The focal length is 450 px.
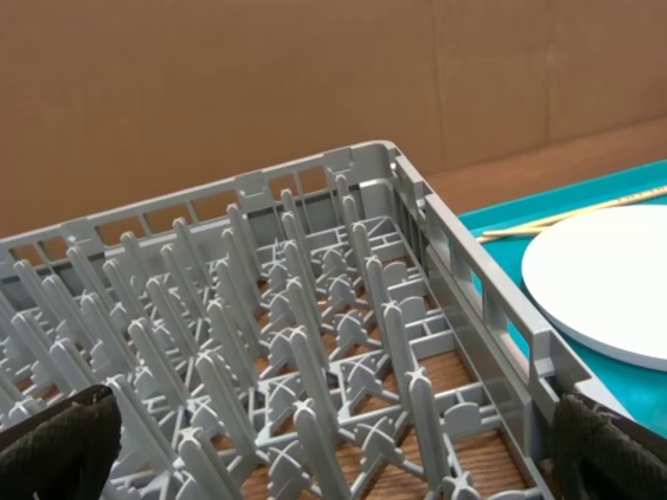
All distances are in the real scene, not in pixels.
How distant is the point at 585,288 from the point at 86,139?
0.577m

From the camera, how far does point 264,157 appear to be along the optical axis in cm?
58.3

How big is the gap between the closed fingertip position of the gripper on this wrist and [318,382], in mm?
169

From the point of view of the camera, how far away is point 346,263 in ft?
1.393

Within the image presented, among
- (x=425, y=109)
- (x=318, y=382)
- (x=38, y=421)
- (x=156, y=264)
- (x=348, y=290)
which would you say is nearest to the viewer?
(x=38, y=421)

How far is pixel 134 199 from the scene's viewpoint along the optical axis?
1.992 ft

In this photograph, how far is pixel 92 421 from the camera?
85 millimetres

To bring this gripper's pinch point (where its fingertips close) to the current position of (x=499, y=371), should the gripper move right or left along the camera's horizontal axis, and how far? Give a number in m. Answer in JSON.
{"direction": "right", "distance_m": 0.089}

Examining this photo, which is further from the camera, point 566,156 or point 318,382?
point 566,156

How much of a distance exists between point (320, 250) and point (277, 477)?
0.823 feet

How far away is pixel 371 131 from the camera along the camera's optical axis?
1.885 feet

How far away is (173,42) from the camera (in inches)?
20.34

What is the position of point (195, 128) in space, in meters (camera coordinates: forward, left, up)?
(0.563, 0.172, 0.151)

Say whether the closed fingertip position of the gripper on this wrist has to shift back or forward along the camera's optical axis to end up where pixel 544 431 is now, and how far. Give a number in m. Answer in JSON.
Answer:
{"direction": "forward", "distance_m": 0.120}

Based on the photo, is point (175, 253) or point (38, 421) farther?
point (175, 253)

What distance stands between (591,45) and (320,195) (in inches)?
15.39

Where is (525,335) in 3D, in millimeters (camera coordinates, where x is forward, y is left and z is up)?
(196, -84, -37)

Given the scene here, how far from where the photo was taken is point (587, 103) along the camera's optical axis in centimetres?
58.3

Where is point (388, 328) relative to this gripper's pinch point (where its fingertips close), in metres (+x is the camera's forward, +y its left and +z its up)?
(0.147, -0.030, -0.008)

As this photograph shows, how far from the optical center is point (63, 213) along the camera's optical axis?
0.618 metres

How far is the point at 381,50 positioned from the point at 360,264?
27.9cm

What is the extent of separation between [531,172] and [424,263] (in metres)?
0.262

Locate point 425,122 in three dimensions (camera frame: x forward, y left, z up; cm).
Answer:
(57.5, -11.8, 16.2)

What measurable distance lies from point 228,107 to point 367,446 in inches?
17.42

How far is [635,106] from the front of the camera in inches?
23.27

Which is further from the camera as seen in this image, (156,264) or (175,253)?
(156,264)

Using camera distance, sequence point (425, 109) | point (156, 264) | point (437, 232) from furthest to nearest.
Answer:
point (425, 109), point (156, 264), point (437, 232)
